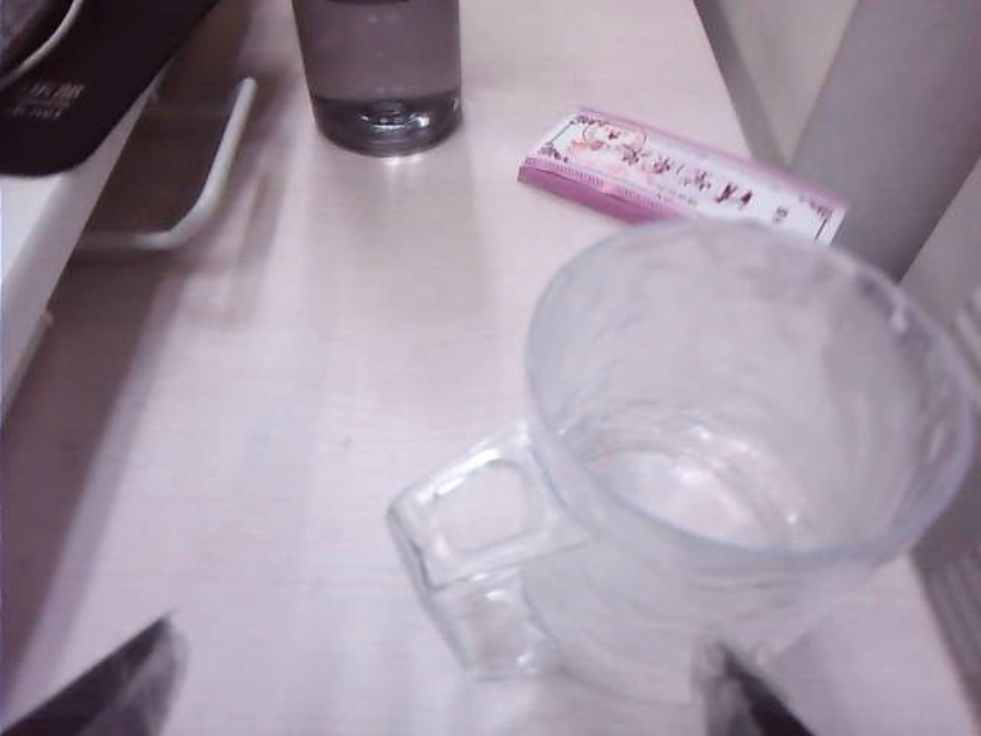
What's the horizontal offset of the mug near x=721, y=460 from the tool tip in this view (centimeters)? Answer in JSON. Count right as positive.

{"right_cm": 7}

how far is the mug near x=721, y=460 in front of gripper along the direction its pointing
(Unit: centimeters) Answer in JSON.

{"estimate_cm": 10}

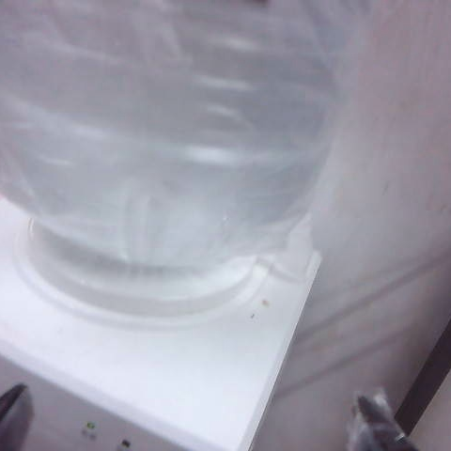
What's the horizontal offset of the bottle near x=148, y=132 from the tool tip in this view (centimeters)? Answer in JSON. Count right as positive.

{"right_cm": -3}

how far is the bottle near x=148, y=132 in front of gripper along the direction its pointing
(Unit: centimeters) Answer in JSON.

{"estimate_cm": 14}

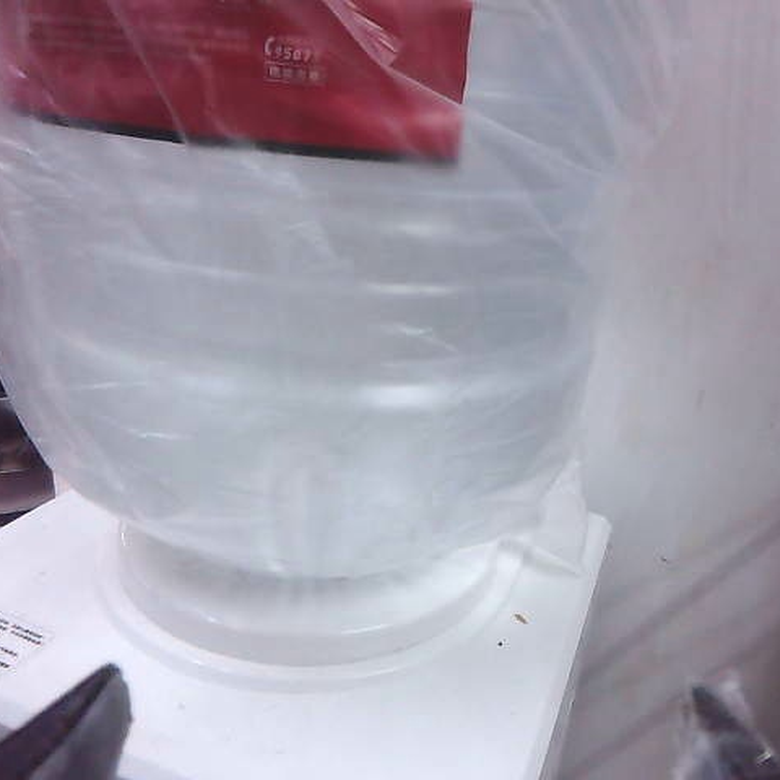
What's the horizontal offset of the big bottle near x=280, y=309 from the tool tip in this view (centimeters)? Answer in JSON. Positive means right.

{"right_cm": -5}

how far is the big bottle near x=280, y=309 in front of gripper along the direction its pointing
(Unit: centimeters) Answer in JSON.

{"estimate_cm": 14}

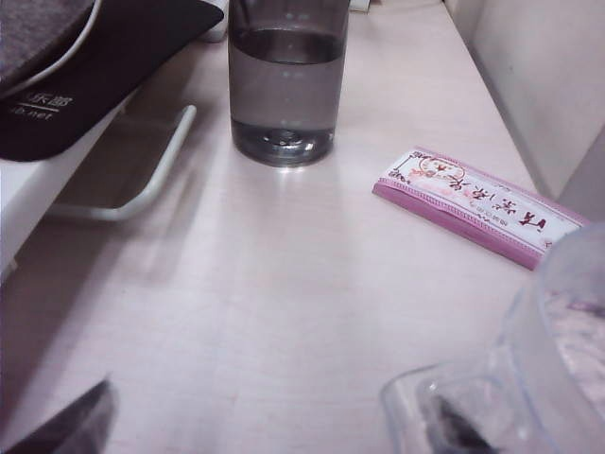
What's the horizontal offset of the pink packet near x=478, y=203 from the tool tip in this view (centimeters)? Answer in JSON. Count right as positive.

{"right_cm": 11}

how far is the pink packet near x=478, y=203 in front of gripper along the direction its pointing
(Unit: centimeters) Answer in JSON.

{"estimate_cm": 16}

